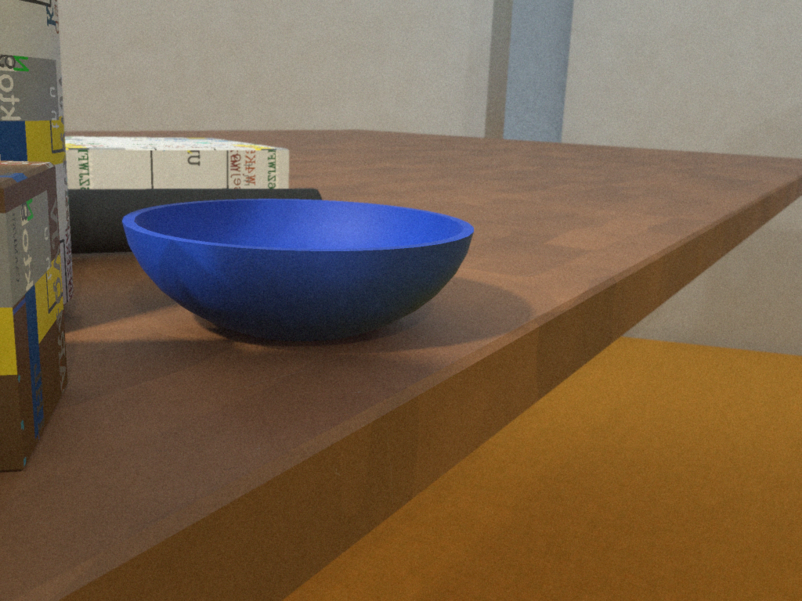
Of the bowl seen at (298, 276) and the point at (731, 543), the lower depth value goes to the bowl seen at (298, 276).
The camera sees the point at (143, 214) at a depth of 23 cm.
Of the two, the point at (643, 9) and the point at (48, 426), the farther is the point at (643, 9).
